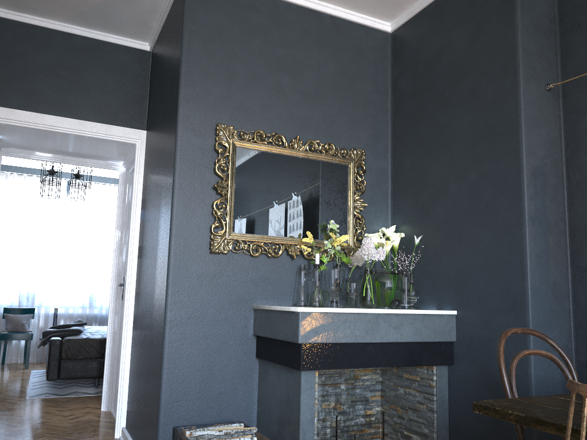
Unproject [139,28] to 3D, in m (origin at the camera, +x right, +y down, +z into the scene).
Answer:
(-1.16, -1.50, 3.82)

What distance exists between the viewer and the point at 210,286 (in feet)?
9.50

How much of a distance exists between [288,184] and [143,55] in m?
1.83

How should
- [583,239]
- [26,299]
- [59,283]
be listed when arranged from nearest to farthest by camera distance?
1. [583,239]
2. [26,299]
3. [59,283]

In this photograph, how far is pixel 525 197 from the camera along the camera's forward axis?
8.26 feet

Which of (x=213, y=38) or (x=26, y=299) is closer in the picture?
(x=213, y=38)

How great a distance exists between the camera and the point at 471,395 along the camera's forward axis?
8.91 feet

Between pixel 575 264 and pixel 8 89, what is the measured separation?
148 inches

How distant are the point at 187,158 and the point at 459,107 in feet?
5.31

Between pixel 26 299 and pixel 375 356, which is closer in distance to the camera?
pixel 375 356

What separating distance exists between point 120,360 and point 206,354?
1181mm

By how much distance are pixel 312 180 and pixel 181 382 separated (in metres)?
1.44

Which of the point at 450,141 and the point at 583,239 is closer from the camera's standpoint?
the point at 583,239

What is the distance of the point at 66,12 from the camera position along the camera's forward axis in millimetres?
3634

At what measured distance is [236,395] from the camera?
2.89 m

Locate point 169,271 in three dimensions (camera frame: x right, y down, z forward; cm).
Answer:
(-68, 24, 280)

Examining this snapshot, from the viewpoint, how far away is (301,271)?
3078 millimetres

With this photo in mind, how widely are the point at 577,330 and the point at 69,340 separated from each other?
15.3 feet

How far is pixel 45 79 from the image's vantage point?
370cm

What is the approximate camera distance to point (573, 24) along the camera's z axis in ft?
8.84

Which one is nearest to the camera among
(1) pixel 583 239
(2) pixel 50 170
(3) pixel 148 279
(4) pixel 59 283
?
(1) pixel 583 239

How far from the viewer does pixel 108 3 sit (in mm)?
3504

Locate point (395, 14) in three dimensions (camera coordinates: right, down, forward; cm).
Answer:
(71, -149, 354)
